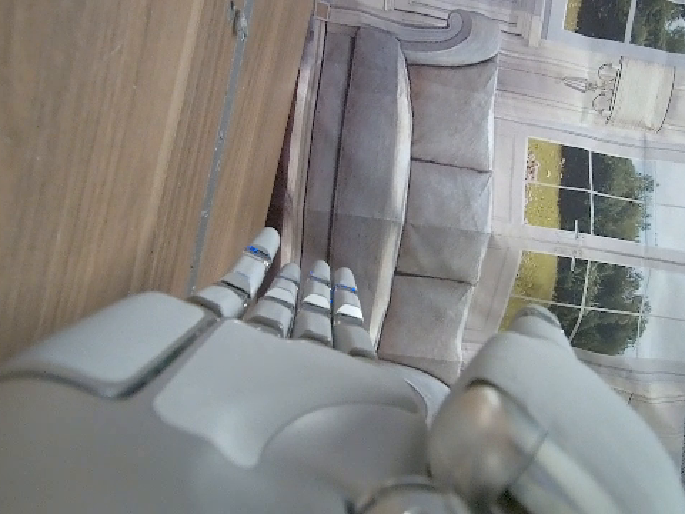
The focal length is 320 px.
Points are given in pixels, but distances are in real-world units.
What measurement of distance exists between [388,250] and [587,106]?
0.45m

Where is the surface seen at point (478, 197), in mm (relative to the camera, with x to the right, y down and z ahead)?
(234, -93, 523)

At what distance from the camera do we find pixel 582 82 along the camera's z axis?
55.0cm

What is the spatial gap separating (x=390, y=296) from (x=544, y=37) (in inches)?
20.02

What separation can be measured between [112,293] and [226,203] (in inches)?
6.40

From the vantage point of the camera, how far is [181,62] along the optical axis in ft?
0.69

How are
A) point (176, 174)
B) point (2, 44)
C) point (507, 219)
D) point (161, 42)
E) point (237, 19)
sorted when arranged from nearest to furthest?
1. point (2, 44)
2. point (161, 42)
3. point (176, 174)
4. point (237, 19)
5. point (507, 219)

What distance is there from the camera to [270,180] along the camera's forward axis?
49.7 cm

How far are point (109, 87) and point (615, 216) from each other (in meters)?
0.70

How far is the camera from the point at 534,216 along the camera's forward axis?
1.715 ft

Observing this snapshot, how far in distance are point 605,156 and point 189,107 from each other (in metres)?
0.67

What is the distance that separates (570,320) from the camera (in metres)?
0.52

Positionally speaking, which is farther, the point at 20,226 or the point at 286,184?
the point at 286,184

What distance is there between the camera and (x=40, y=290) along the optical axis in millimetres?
146

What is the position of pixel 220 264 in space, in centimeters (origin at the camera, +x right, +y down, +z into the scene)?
(-13.2, 0.9, 36.3)

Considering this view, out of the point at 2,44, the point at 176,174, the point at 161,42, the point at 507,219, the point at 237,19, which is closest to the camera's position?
the point at 2,44

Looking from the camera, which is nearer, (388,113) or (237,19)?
(237,19)

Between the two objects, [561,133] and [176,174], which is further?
[561,133]

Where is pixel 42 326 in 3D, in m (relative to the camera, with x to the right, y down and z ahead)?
(-0.130, 0.028, 0.151)

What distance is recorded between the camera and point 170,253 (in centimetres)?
24.8

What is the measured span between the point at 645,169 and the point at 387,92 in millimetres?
497

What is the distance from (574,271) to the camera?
0.52 metres

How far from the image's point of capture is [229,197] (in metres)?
0.34
